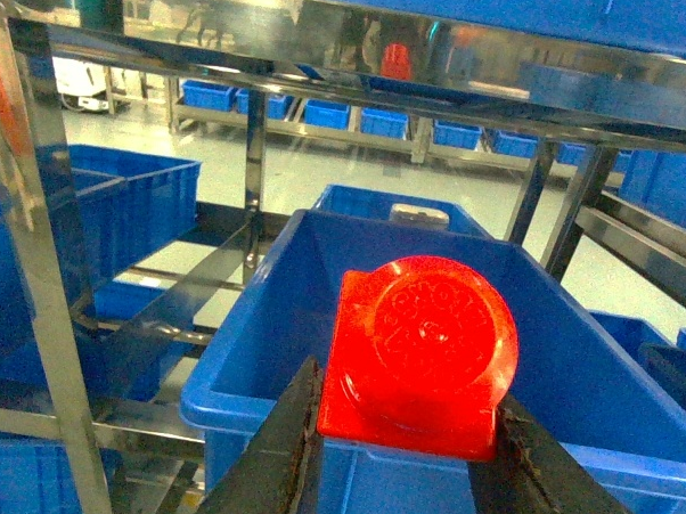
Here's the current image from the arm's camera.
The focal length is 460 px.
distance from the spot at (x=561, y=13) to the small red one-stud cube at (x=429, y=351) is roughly 31.7 centimeters
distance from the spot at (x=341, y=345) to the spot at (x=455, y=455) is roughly 2.6 centimeters
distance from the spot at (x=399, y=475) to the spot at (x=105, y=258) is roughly 65.0 centimeters
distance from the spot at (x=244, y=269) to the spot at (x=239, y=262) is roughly 4.1 centimeters
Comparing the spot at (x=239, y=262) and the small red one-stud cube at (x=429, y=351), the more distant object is the spot at (x=239, y=262).
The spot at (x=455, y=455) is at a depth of 7.4 centimeters.
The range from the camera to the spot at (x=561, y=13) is 30.1 centimeters.
